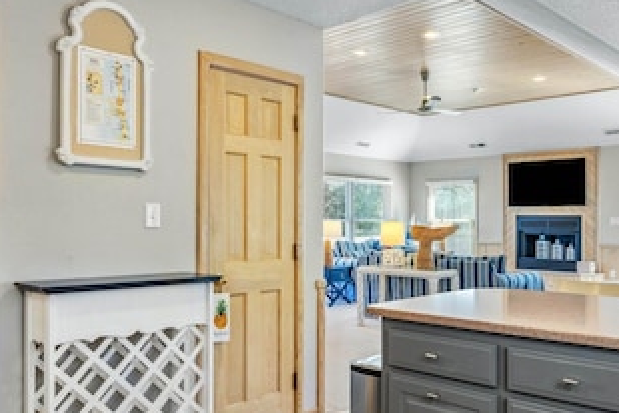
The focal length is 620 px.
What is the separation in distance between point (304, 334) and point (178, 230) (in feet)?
3.40

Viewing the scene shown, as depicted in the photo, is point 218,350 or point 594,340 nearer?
point 594,340

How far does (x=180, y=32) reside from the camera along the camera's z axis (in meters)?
3.15

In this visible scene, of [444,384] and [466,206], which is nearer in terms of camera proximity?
[444,384]

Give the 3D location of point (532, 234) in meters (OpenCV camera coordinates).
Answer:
(3.87, 0.49, 10.57)

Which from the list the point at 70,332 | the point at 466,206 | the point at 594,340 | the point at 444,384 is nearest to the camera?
the point at 594,340

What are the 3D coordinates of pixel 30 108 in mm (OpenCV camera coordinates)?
(-1140, -399, 2653)

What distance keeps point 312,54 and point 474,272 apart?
11.7 ft

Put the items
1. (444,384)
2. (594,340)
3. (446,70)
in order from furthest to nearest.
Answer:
(446,70)
(444,384)
(594,340)

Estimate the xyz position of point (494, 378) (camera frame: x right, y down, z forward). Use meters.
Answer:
(0.58, 0.54, 1.91)

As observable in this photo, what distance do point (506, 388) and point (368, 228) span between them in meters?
9.67

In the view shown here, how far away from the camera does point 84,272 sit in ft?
9.13

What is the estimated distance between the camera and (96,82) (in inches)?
111

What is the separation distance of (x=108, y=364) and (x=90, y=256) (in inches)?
19.0

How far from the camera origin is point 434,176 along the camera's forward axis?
11.8m

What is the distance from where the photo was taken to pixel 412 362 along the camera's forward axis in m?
2.16

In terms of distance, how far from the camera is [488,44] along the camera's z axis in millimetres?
5482

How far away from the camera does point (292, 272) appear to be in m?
3.64

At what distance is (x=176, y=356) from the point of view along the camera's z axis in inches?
110

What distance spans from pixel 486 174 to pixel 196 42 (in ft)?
28.6

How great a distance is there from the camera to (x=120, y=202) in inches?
115

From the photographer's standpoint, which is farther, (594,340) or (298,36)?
(298,36)

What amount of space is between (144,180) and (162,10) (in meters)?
0.83
